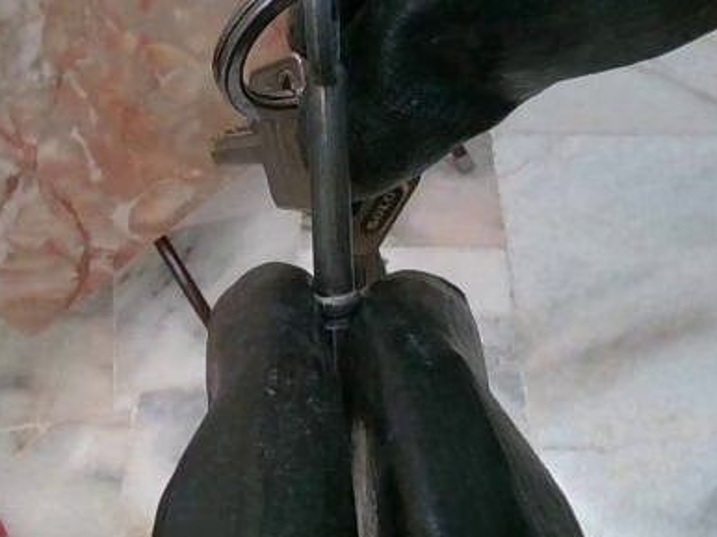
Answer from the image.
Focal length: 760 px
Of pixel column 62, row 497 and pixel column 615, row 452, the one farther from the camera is pixel column 62, row 497.
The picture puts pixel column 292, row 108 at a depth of 9.8 centimetres.
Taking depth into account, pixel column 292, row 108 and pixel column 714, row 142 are 111.7 centimetres apart.
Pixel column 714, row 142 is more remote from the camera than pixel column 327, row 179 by 99.7 centimetres.
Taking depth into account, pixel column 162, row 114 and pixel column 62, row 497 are 55.5 centimetres apart.
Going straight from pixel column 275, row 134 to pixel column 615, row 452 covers 85.9 centimetres.
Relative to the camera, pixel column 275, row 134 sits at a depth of 9.4 centimetres.
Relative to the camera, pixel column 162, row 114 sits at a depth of 85.2 centimetres.
